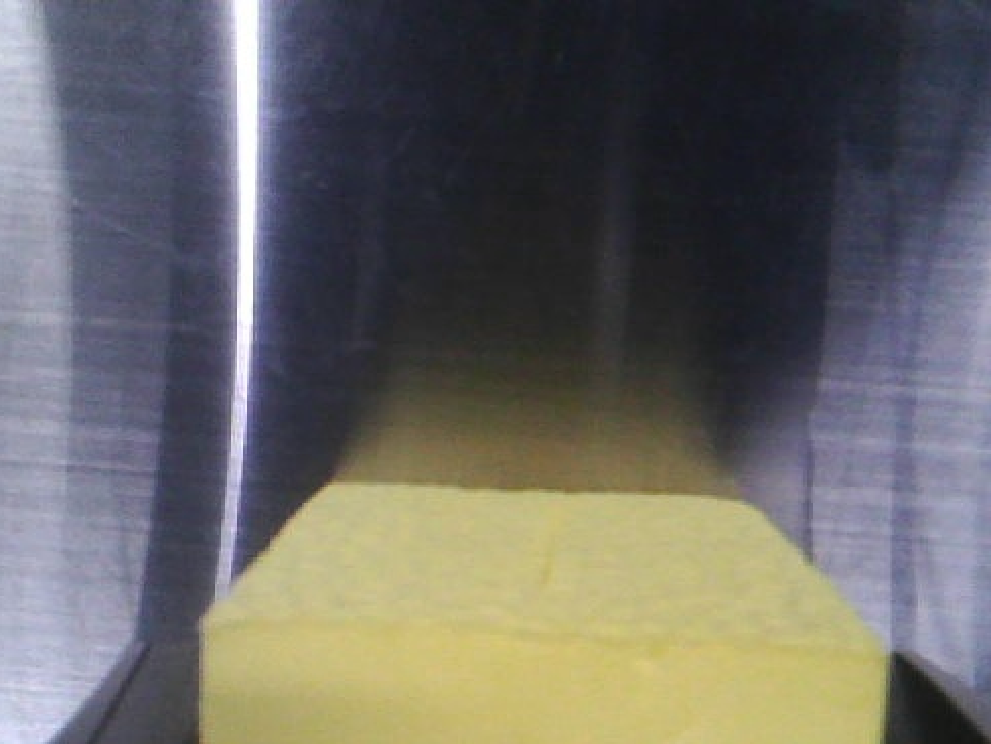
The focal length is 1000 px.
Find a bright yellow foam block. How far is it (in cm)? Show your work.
Pixel: (536, 730)
Edge pixels: (201, 728), (878, 728)
Span in the image = 878 − 201 = 677 px
Real span ≈ 5.2 cm
Depth = focal length × real span ÷ span in the image = 1000 × 5.2 ÷ 677 = 7.7 cm
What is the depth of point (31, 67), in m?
0.128
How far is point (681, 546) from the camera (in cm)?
10.1
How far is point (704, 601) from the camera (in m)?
0.084
